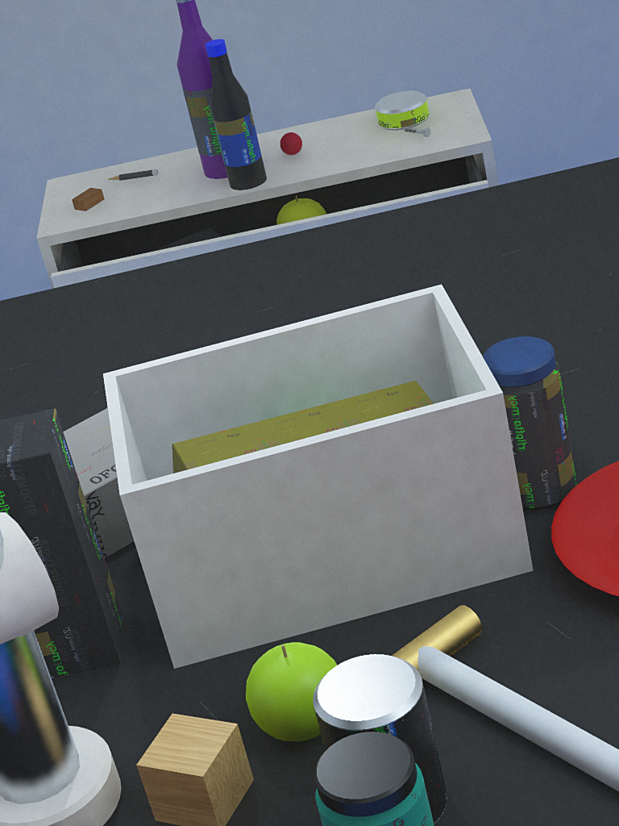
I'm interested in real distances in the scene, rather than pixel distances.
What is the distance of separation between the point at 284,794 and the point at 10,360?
2.682 feet

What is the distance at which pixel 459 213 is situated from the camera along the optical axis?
1996mm

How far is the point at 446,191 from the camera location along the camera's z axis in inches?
101.27

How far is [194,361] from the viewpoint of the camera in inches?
57.57

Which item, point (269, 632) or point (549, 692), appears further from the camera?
point (269, 632)

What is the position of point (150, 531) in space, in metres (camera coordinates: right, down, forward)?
(-0.122, 0.090, 1.312)

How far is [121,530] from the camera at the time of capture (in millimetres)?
1533

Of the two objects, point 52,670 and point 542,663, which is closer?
point 542,663

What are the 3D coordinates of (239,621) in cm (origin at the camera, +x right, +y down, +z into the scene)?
(-5.5, 16.6, 136.6)

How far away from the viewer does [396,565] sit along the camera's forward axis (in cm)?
136.6

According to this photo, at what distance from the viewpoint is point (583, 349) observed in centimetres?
167.4

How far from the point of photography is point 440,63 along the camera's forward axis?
11.913 ft

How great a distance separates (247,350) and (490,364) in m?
0.209

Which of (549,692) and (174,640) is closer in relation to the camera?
(549,692)

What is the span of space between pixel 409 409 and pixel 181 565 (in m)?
0.237

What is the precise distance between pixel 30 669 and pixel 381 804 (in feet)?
0.905

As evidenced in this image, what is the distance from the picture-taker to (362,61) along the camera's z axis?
11.874ft
